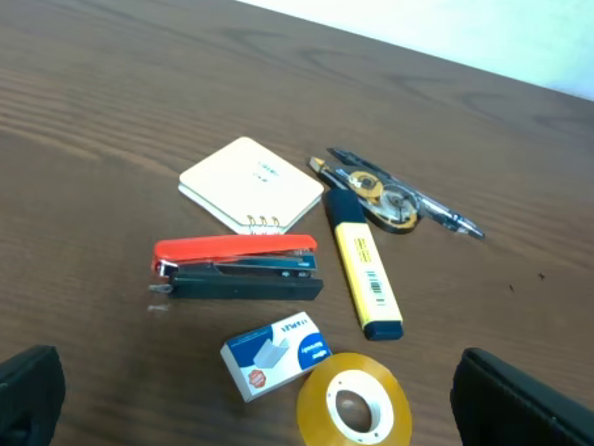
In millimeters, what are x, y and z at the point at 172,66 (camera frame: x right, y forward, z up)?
(-120, 398, 151)

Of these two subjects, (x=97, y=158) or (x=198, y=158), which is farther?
(x=198, y=158)

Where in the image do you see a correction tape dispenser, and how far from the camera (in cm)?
(380, 201), 33.7 cm

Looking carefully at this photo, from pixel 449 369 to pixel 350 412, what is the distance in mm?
81

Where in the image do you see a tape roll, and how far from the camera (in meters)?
(354,405), 0.223 meters

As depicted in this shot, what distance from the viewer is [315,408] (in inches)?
8.23

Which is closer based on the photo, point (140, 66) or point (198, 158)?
point (198, 158)

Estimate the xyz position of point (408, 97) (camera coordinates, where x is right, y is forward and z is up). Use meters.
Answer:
(0.125, 0.496, 0.142)

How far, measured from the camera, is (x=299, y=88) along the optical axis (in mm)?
440

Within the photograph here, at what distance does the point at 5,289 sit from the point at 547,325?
0.352m

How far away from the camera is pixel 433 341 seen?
0.917 ft

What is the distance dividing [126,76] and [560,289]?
402 millimetres

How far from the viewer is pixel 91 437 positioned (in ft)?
0.602

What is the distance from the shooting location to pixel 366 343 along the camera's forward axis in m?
0.262

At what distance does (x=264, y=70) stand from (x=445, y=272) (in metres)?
0.270

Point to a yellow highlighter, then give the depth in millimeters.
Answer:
(362, 277), 275 millimeters

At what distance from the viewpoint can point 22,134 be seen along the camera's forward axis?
286 mm

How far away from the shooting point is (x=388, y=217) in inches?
13.03

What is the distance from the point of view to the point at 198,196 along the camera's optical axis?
285 millimetres

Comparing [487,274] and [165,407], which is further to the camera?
[487,274]
